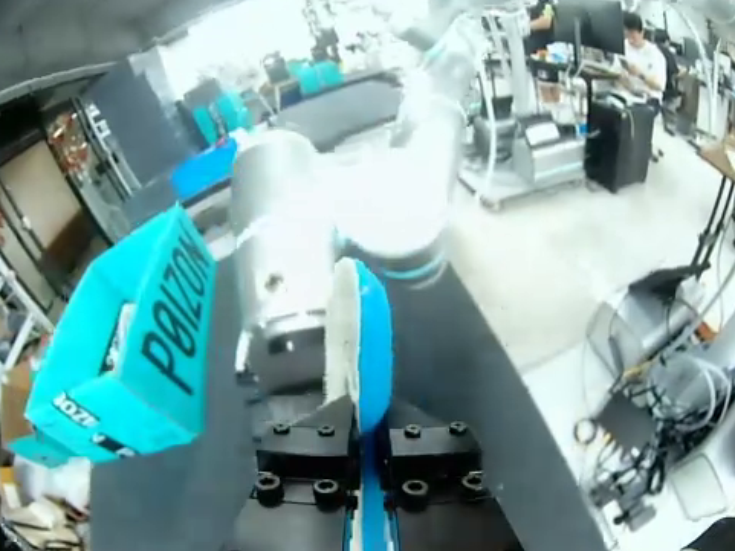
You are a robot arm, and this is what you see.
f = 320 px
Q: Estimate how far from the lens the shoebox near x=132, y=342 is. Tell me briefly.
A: Roughly 0.29 metres.
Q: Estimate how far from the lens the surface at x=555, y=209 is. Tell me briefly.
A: Roughly 1.58 metres.
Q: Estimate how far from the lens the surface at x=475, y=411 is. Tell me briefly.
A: Roughly 0.29 metres.
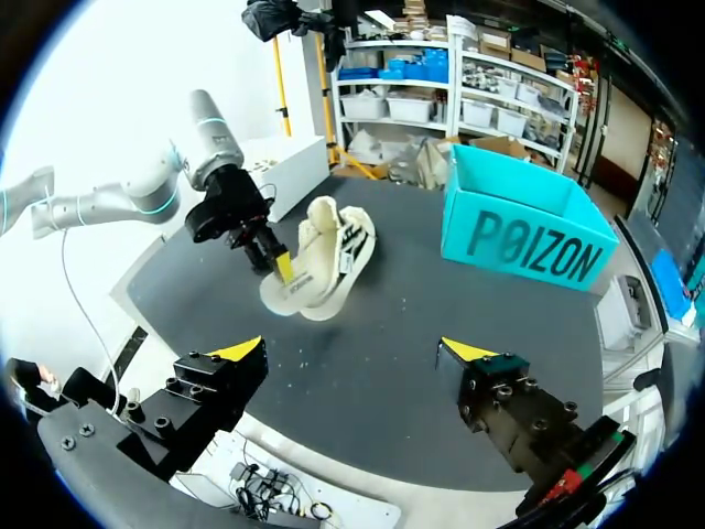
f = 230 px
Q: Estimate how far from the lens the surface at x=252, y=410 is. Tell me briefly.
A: Roughly 0.26 metres.
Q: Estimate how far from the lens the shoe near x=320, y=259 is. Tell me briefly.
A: Roughly 0.38 metres.
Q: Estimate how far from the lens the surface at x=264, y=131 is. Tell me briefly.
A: Roughly 1.73 metres.
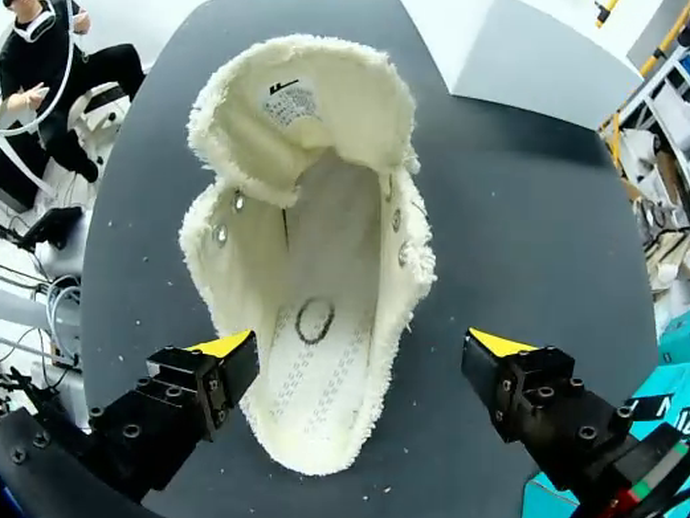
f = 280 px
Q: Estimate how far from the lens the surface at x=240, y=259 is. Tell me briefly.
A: Roughly 0.13 metres.
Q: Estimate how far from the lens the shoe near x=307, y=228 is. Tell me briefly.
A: Roughly 0.20 metres.
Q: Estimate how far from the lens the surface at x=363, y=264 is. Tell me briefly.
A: Roughly 0.19 metres.
